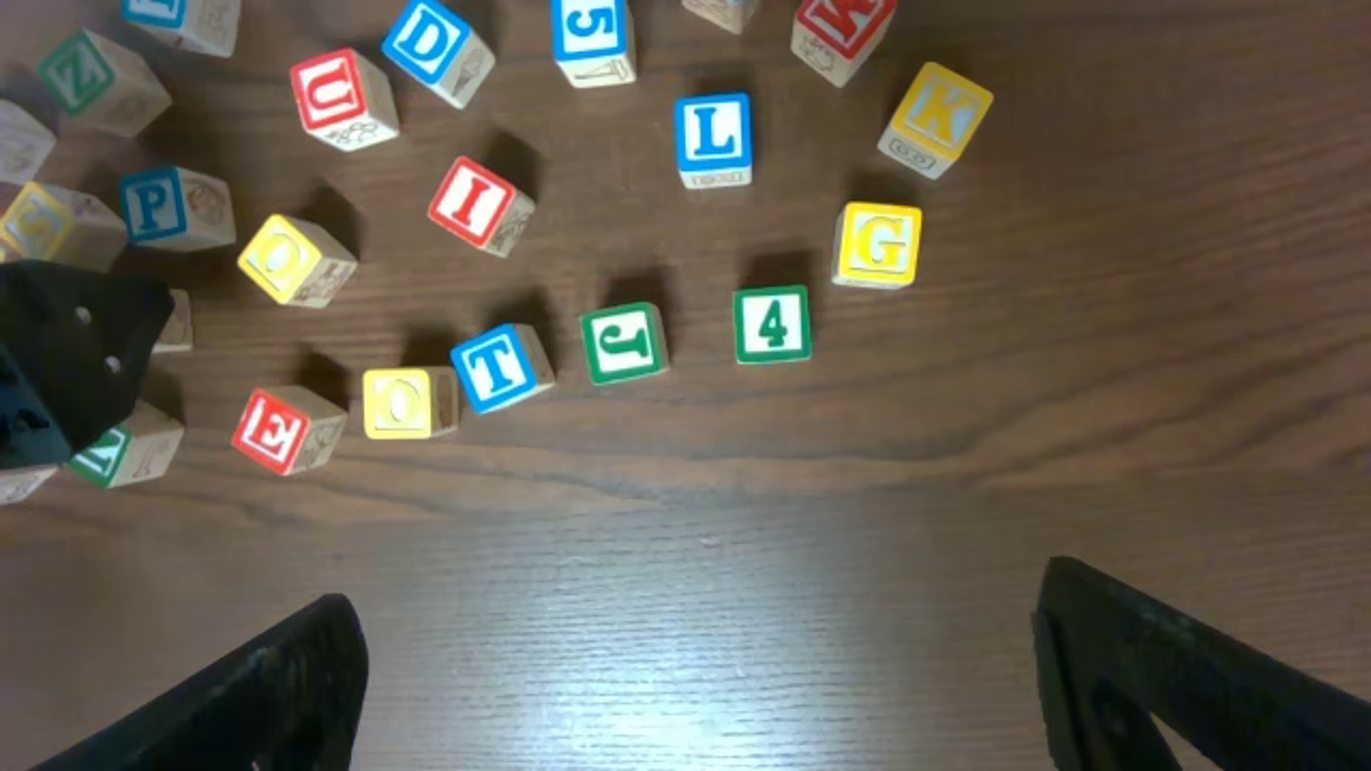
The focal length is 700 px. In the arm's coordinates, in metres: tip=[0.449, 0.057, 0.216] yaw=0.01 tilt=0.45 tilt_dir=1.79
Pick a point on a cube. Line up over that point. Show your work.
Cube: pixel (97, 76)
Where the gripper would land: (729, 463)
Error right in the picture ≈ -0.280 m
Error up in the picture ≈ 0.171 m
Picture right, in the arm's axes = (cos(yaw), sin(yaw)) = (cos(0.01), sin(0.01)) = (1.000, 0.010)
Picture up, in the arm's axes = (-sin(yaw), cos(yaw)) = (-0.010, 1.000)
Move = error right × picture right + error up × picture up = -0.280 × (1.000, 0.010) + 0.171 × (-0.010, 1.000) = (-0.282, 0.168) m
New position = tip + move = (0.449, 0.057) + (-0.282, 0.168) = (0.167, 0.225) m
Distance to move = √((-0.282)² + 0.168²) = 0.328 m
Lined up before the move (within 0.02 m)? 0.328 ≥ 0.02, so no
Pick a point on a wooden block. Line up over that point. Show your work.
Wooden block: pixel (288, 435)
Where the gripper would land: (729, 463)
Error right in the picture ≈ -0.193 m
Error up in the picture ≈ 0.011 m
Picture right, in the arm's axes = (cos(yaw), sin(yaw)) = (cos(0.01), sin(0.01)) = (1.000, 0.010)
Picture up, in the arm's axes = (-sin(yaw), cos(yaw)) = (-0.010, 1.000)
Move = error right × picture right + error up × picture up = -0.193 × (1.000, 0.010) + 0.011 × (-0.010, 1.000) = (-0.193, 0.009) m
New position = tip + move = (0.449, 0.057) + (-0.193, 0.009) = (0.256, 0.066) m
Distance to move = √((-0.193)² + 0.009²) = 0.193 m
Lined up before the move (within 0.02 m)? 0.193 ≥ 0.02, so no
